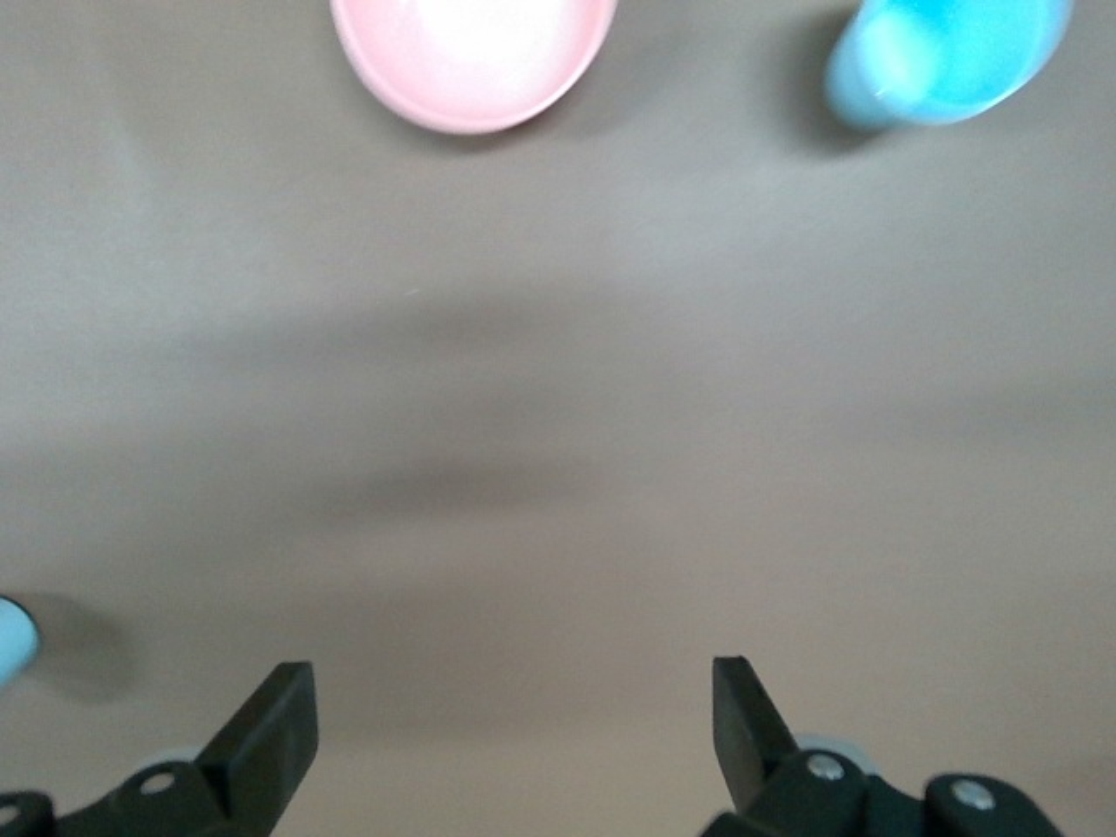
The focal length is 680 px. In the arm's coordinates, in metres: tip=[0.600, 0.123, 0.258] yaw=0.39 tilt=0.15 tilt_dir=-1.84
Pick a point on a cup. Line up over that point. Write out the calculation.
Cup: at (912, 61)
Spot straight below the gripper: (579, 419)
Offset right in the image ≈ 0.174 m
Offset up in the image ≈ 0.195 m
Image right, in the arm's axes = (cos(yaw), sin(yaw)) = (cos(0.39), sin(0.39)) = (0.925, 0.380)
Image up, in the arm's axes = (-sin(yaw), cos(yaw)) = (-0.380, 0.925)
Move = offset right × image right + offset up × image up = 0.174 × (0.925, 0.380) + 0.195 × (-0.380, 0.925) = (0.087, 0.246) m
Target = tip + move = (0.600, 0.123) + (0.087, 0.246) = (0.687, 0.369) m
Distance to move = √(0.087² + 0.246²) = 0.261 m
Already lined up (within 0.02 m)? 0.261 ≥ 0.02, so no
